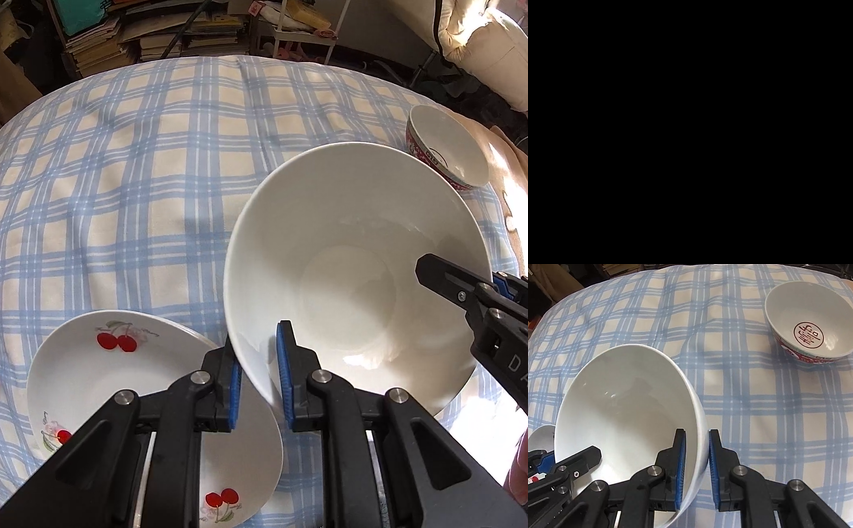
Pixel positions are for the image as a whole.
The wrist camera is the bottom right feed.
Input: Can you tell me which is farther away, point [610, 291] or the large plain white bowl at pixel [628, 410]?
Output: point [610, 291]
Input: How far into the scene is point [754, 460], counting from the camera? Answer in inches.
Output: about 6.7 inches
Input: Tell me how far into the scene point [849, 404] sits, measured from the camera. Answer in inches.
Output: about 5.9 inches
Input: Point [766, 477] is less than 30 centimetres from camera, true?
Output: yes
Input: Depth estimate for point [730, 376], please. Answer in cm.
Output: about 19.9 centimetres
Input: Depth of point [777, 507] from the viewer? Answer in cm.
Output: about 6.5 centimetres
